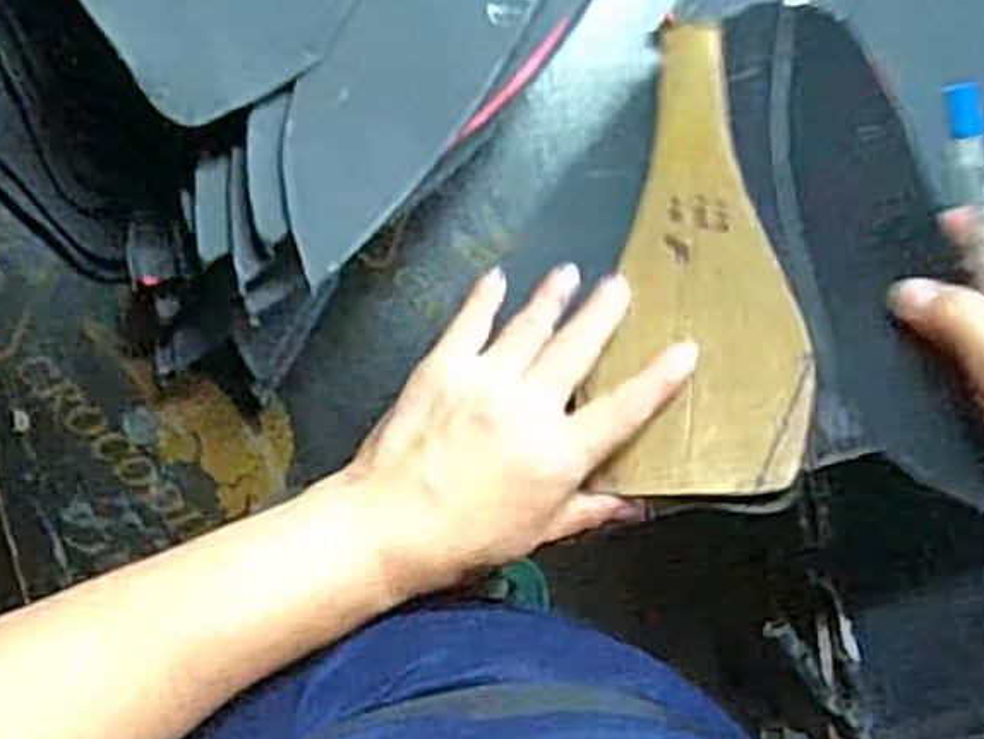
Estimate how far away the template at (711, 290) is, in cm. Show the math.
Edges: (717, 25), (612, 493)
Actual span ~ 20.5 cm
Span in pixels = sqrt((717 - 612)**2 + (493 - 25)**2) = 480 px
Focal length ~ 1100 px
Depth = focal length * actual span / span in pixels = 1100 * 20.5 / 480 = 47.0 cm
